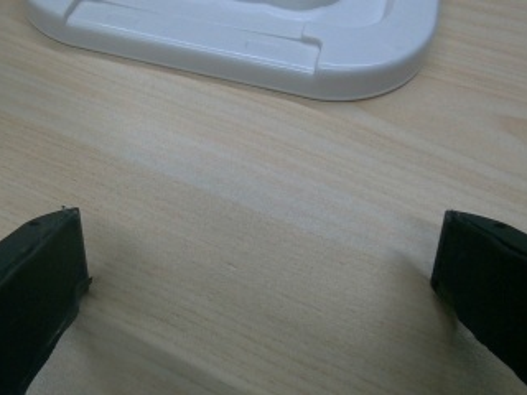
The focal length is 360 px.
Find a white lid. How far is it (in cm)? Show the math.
Location: (330, 50)
Edge pixels: (94, 50), (425, 50)
Apparent span = 425 - 94 = 331 px
Physical span ~ 12.0 cm
Distance from the camera = focal length * physical span / apparent span = 360 * 12.0 / 331 = 13.1 cm
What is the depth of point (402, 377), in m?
0.086
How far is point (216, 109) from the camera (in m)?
0.125
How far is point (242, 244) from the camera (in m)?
0.102
